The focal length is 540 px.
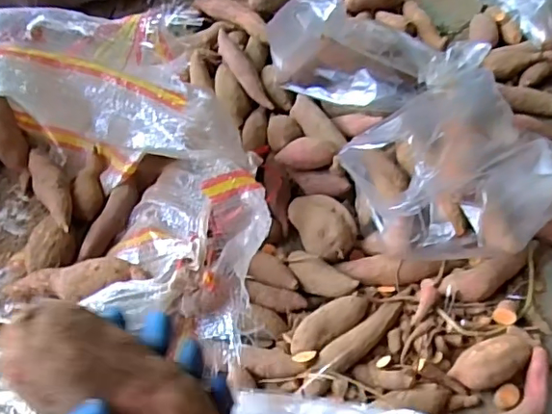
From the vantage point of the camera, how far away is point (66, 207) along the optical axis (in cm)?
59.4

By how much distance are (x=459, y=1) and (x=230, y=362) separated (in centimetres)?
68.1

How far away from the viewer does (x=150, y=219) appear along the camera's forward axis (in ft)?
1.925

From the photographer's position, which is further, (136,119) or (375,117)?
(375,117)

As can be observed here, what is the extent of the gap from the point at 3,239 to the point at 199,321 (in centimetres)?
27.4

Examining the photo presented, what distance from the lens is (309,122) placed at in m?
0.647

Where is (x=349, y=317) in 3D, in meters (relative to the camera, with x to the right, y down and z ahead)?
(0.072, 0.108, 0.528)

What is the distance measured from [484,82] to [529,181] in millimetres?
111

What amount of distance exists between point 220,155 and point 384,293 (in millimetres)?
219

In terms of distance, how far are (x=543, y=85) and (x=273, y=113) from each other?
37.4 centimetres

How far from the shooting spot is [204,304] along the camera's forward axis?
525 mm

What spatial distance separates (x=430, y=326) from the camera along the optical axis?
1.723 feet

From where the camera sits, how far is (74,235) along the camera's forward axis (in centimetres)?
59.9

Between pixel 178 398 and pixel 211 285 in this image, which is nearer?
pixel 178 398

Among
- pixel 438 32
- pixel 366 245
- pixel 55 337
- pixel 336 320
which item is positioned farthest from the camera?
pixel 438 32

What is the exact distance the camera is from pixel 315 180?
62.2 cm

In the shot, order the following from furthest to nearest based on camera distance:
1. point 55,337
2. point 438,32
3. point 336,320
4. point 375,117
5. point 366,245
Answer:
point 438,32, point 375,117, point 366,245, point 336,320, point 55,337

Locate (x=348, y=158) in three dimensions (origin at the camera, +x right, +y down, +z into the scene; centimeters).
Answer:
(7.6, -5.1, 57.0)

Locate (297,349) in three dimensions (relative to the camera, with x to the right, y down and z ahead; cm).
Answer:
(2.0, 13.6, 51.6)

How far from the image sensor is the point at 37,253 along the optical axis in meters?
0.575

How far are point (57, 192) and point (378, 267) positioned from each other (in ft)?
1.175

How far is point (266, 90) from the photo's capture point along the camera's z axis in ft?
2.329
